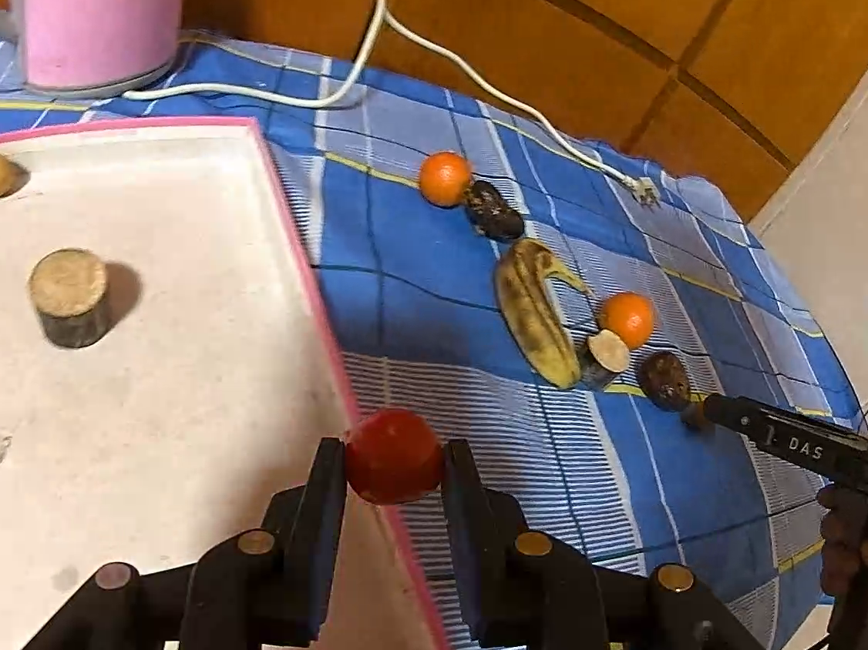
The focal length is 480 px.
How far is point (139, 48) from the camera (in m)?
0.273
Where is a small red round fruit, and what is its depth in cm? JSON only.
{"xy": [392, 456], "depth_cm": 11.1}
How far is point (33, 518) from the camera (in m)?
0.125
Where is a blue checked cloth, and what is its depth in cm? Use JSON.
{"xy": [602, 470], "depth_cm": 23.6}
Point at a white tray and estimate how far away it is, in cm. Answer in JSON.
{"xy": [144, 445], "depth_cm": 16.1}
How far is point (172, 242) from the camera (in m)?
0.224
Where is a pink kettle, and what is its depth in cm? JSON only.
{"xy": [88, 15], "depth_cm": 22.4}
